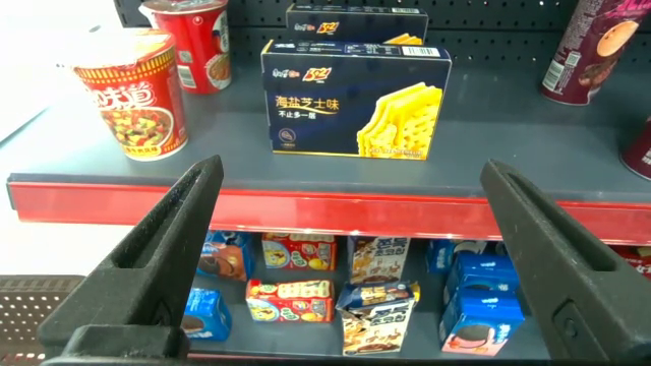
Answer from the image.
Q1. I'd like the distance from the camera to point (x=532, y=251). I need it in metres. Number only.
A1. 0.096

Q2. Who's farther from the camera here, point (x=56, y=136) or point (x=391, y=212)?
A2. point (x=56, y=136)

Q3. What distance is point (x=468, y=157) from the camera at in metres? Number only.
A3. 0.315

